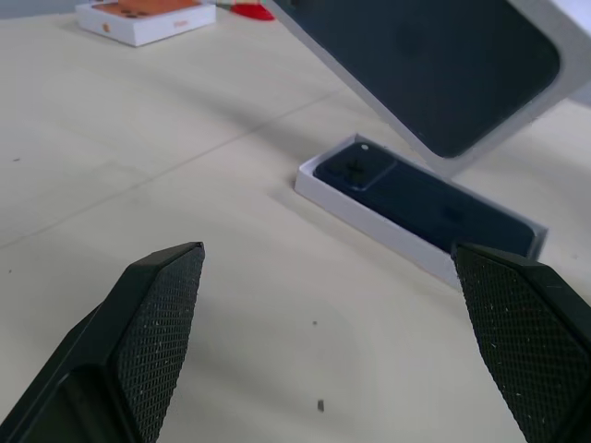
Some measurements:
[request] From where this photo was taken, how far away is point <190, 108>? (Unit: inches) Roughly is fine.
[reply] 14
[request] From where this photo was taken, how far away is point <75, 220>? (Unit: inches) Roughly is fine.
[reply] 9
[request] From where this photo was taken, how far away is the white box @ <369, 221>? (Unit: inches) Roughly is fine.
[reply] 10
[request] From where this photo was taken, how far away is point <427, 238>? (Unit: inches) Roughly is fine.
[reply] 9
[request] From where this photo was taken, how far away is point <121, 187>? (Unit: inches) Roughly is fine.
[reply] 10
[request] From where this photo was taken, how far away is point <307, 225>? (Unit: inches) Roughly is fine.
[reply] 10
